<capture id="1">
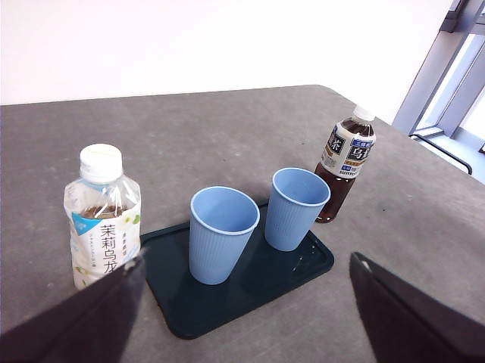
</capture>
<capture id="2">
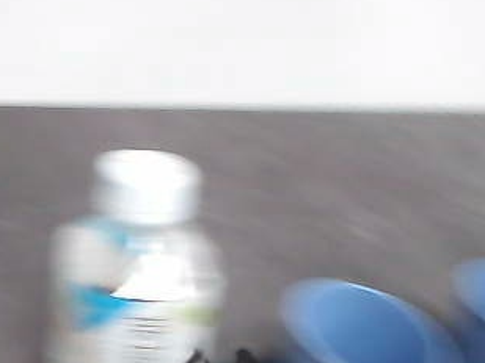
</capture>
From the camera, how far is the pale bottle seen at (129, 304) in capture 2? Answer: 25.9 centimetres.
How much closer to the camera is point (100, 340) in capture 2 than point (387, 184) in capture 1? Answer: 49.9 centimetres.
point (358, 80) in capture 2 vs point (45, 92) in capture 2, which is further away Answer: Point (358, 80) in capture 2.
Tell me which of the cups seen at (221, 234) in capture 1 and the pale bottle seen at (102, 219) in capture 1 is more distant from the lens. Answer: The cups.
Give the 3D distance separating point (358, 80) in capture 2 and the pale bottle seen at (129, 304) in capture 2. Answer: 77.3 centimetres.
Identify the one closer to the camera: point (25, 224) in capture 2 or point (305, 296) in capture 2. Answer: Point (305, 296) in capture 2.
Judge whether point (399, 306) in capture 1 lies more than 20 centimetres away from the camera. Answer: No.
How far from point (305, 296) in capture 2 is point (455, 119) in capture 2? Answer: 72.4 centimetres.
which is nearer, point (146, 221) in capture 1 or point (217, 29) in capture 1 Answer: Point (146, 221) in capture 1.
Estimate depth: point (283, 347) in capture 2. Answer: 52.3 centimetres.
